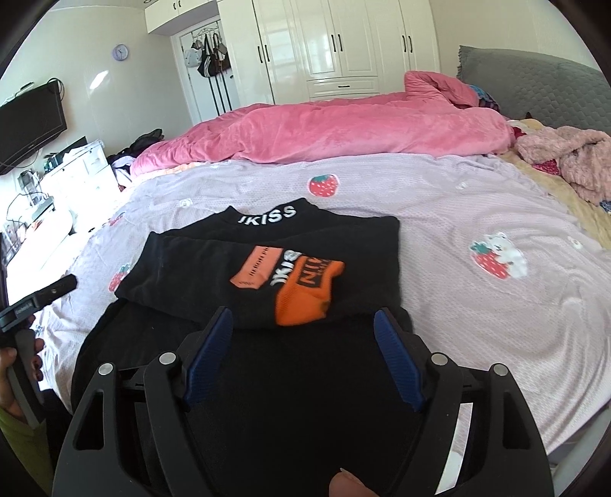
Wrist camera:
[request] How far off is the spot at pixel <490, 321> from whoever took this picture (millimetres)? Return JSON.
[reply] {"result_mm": 173}
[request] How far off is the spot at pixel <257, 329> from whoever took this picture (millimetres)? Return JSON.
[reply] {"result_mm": 219}
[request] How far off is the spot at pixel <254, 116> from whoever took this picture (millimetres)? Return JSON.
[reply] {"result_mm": 611}
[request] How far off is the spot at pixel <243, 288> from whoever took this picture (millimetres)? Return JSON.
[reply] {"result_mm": 261}
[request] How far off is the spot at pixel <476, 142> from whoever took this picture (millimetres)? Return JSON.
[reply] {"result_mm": 452}
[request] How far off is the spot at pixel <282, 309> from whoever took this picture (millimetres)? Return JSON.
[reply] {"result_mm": 219}
